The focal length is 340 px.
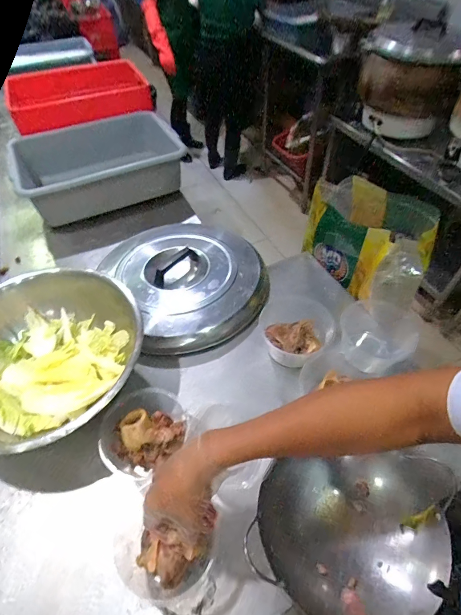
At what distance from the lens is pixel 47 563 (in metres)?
0.513

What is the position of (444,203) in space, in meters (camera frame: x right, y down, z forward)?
(0.788, -0.383, 1.254)

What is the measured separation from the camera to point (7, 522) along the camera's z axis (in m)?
0.546

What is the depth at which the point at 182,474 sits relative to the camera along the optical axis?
1.259 feet

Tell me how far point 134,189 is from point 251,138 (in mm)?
1754

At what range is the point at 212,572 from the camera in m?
0.498

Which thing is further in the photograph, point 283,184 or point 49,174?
point 283,184

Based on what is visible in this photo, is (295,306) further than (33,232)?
No

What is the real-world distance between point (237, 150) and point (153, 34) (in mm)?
847

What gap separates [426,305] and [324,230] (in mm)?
1186

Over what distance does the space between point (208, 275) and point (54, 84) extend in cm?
89.7

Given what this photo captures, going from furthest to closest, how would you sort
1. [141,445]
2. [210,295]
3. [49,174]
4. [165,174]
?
[49,174] > [165,174] > [210,295] > [141,445]

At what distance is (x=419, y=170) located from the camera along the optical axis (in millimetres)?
1420

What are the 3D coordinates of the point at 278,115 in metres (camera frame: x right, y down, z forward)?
(0.248, -0.990, 1.754)

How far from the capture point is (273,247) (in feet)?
6.772

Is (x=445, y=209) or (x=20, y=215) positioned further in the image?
(x=445, y=209)

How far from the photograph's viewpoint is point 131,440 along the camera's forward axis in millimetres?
567

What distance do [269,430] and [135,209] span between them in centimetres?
88.2

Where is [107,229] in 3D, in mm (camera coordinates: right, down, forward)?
(-380, -239, 1041)

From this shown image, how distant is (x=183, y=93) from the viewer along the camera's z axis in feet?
8.054

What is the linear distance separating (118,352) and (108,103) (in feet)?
2.950

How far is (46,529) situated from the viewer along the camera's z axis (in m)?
0.539

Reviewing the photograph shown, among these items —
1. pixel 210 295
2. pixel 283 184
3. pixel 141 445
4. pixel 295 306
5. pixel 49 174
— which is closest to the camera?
pixel 141 445
